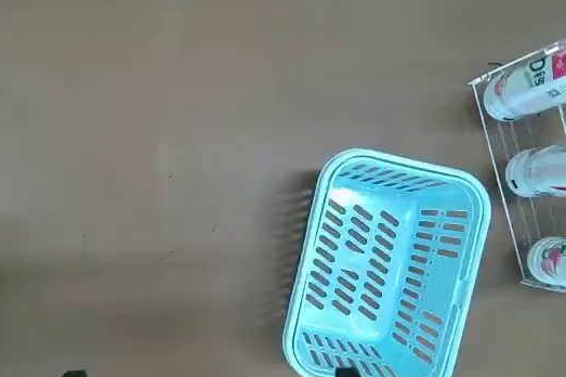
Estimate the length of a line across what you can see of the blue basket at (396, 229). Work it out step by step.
Actual size ≈ 19.7 cm
Opposite edges: (301, 257), (471, 295)
Size in pixels = √((471 - 301)² + (295 - 257)²) = 174 px
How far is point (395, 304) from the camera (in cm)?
62.2
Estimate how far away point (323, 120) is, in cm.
61.0
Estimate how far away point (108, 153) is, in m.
0.609
